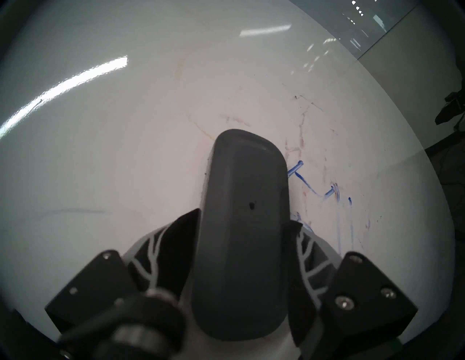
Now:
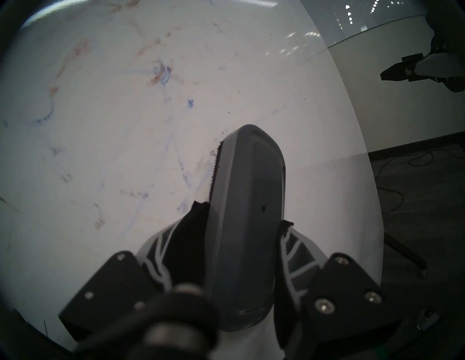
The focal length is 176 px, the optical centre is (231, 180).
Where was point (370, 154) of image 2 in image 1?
[427, 150]
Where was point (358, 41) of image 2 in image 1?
[386, 42]
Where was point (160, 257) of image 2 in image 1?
on the gripper
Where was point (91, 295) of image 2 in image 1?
on the gripper
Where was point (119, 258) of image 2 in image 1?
on the gripper
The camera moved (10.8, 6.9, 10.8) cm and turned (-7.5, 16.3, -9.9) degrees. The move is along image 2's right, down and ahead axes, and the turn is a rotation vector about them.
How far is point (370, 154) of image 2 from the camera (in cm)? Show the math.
Match in image 1: (427, 150)
Lens distortion: too large to triangulate
Estimated depth ≈ 182.6 cm
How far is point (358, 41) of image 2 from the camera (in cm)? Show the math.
Match in image 1: (386, 42)
Lens distortion: too large to triangulate
Estimated depth ≈ 121.8 cm
